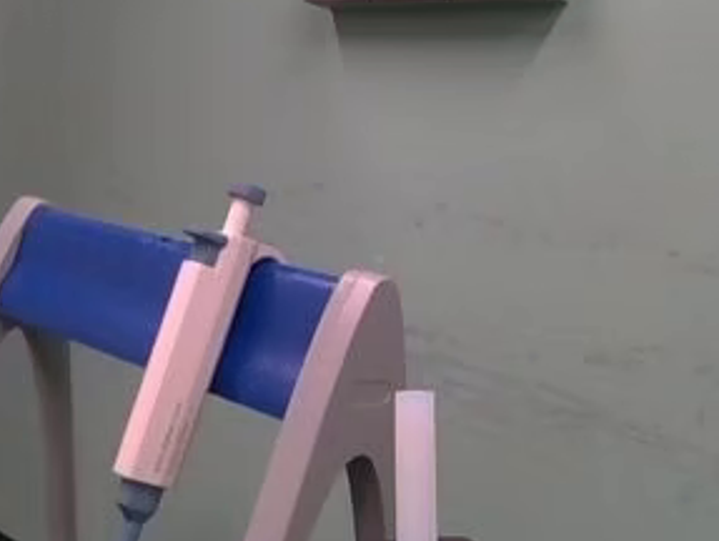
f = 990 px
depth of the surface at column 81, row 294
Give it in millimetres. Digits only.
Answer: 553
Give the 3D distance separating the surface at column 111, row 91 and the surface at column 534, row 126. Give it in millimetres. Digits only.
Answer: 572
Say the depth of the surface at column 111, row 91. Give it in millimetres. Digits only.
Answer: 1159
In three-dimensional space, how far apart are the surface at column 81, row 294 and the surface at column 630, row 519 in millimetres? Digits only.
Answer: 439
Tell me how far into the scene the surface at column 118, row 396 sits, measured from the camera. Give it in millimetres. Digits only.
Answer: 1122
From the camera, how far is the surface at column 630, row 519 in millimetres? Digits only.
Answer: 743
